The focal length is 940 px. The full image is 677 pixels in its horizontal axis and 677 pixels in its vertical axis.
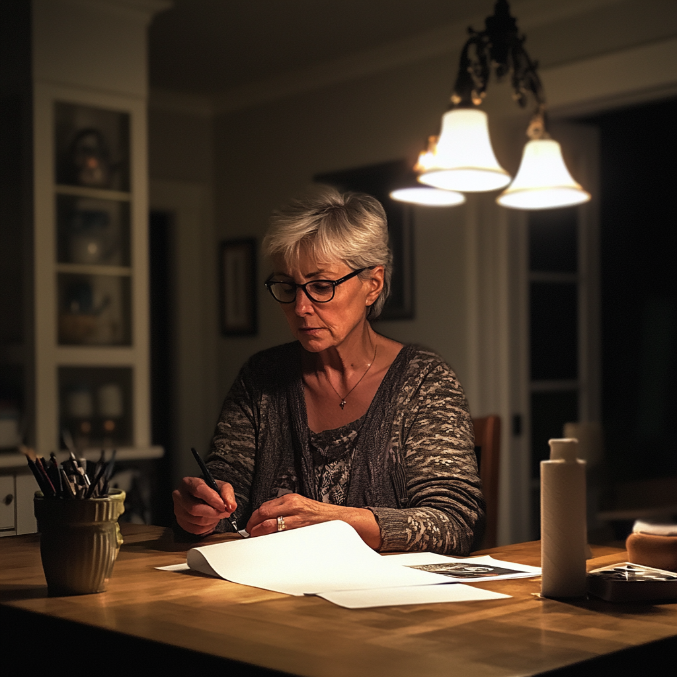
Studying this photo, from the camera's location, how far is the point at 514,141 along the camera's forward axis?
13.0 feet

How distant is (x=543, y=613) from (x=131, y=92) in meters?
3.03

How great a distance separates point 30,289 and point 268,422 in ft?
5.82

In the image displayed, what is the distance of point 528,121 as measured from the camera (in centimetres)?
388

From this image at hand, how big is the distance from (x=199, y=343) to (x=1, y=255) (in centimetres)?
175

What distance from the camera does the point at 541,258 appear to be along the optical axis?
4.13 metres

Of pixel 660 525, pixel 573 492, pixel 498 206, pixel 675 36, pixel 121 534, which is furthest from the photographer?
pixel 498 206

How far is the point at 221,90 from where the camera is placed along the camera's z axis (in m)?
4.99

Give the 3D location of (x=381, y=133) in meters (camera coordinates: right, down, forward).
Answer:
(0.20, -0.95, 4.35)

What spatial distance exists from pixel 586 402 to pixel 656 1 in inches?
66.6

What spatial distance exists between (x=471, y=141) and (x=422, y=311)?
1.96 meters

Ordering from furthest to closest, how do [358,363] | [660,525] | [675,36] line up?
[675,36], [358,363], [660,525]

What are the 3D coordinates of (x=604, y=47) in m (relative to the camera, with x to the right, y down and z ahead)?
(1.01, -1.10, 3.55)

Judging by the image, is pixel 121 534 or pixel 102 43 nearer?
pixel 121 534

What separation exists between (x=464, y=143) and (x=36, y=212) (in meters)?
1.74

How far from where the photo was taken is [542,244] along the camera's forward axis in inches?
163

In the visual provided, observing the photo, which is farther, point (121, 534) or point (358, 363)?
point (358, 363)

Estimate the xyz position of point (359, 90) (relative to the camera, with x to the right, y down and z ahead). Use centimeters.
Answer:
(10, -118, 446)

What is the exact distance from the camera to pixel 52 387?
3355 millimetres

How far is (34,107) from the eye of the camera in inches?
131

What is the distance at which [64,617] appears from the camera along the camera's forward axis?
3.32 feet

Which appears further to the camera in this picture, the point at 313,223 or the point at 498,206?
the point at 498,206

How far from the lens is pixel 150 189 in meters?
4.96
